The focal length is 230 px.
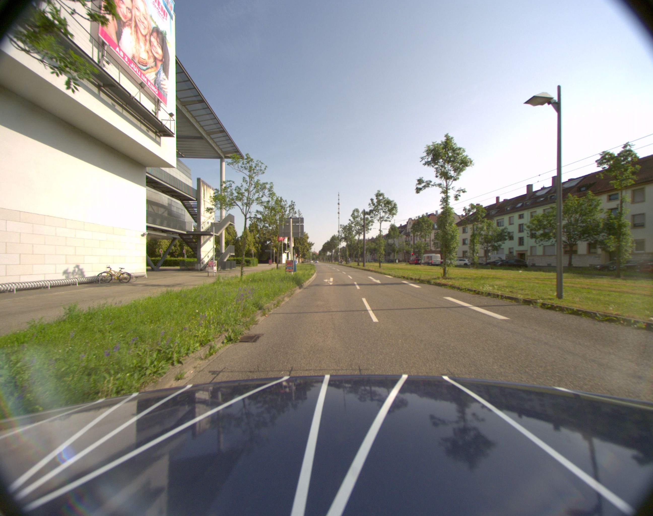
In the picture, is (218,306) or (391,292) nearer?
(218,306)

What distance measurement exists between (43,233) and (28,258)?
51.0 inches

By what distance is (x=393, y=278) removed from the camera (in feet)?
55.1

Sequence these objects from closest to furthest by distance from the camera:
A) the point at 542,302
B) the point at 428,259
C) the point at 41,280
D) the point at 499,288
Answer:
the point at 542,302 < the point at 499,288 < the point at 41,280 < the point at 428,259

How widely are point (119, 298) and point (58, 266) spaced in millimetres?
5589

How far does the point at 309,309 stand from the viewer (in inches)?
301

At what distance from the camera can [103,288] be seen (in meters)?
11.7

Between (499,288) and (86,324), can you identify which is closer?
(86,324)

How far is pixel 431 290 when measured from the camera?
36.1 feet

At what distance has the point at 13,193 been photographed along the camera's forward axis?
9723 mm

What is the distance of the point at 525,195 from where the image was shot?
47470 mm

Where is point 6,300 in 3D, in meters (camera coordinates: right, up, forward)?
(-11.93, -1.47, 8.51)

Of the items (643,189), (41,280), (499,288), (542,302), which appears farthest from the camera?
(643,189)

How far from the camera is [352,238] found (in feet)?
164

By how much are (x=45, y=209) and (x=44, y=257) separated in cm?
227

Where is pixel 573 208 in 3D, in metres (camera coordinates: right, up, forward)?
(31.01, 6.55, 28.98)

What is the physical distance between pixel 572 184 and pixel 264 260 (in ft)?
227

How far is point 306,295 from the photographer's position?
1030 centimetres

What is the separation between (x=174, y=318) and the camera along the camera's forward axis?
5.30 metres

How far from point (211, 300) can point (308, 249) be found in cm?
6215

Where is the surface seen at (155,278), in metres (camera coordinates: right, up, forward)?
(-12.98, -1.35, 17.29)

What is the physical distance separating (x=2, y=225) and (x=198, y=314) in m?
11.1
